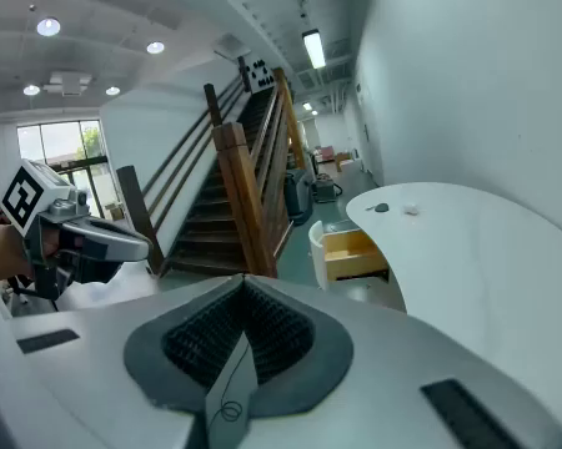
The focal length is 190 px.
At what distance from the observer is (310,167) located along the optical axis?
11.327 ft

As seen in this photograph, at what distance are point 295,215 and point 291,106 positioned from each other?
1.713 m

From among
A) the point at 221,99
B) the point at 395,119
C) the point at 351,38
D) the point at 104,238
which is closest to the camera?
the point at 104,238

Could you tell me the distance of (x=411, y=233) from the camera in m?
0.542

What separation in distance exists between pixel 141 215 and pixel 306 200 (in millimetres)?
2131

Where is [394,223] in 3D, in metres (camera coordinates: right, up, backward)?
(0.387, -0.009, -0.624)

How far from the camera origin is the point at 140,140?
1703 mm

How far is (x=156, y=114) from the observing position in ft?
6.125

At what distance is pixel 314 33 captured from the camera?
4.696 feet

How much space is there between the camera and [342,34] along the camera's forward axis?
1.956 meters

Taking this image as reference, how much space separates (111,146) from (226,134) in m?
1.534

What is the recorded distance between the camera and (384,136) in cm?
221.9

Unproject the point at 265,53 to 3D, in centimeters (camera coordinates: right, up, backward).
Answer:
(-12.2, 229.1, -189.4)

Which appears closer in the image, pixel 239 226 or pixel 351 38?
pixel 239 226

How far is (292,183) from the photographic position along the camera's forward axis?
2.403 m

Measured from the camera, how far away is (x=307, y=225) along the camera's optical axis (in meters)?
2.586

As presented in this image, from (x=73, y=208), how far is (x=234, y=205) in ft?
3.498

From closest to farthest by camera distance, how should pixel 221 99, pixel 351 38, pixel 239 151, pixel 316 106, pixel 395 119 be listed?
pixel 239 151 < pixel 395 119 < pixel 351 38 < pixel 221 99 < pixel 316 106

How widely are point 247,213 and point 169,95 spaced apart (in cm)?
241.2

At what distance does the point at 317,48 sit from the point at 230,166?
215.0 centimetres

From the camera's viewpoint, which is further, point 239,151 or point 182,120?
point 182,120

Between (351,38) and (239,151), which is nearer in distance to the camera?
(239,151)

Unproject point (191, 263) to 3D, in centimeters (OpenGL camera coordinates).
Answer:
(-92.0, -44.3, -186.3)
